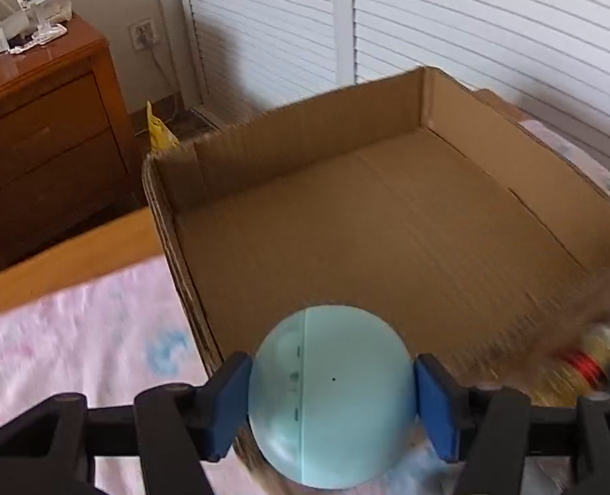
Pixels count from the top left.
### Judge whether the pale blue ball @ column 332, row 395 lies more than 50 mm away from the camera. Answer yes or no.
Yes

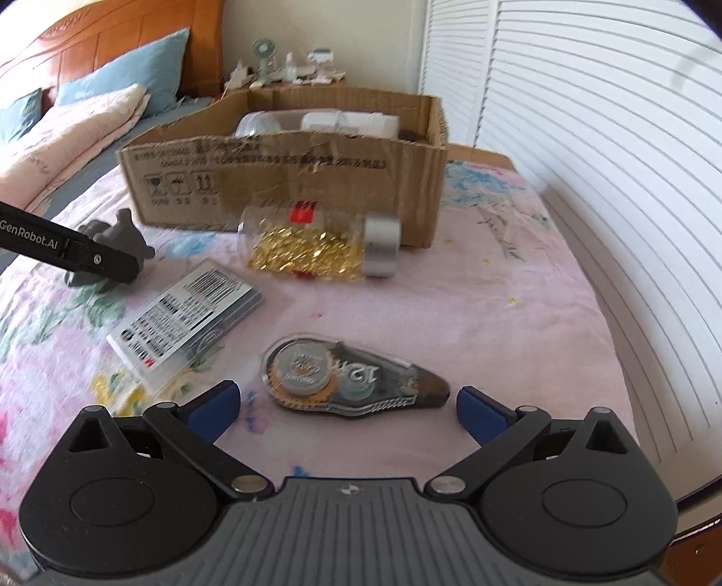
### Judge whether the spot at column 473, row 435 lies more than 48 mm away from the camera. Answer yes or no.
Yes

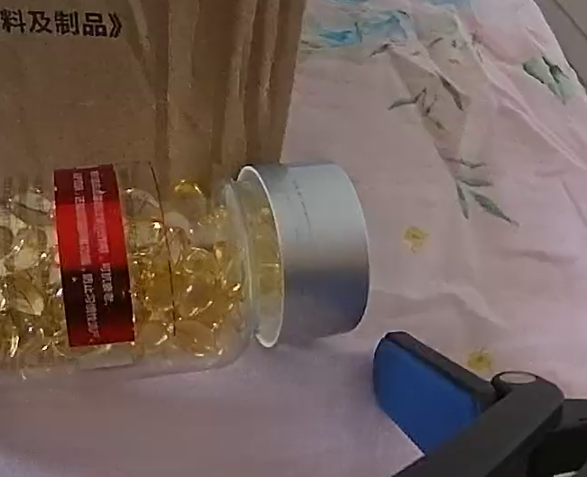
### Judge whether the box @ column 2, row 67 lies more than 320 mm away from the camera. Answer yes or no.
No

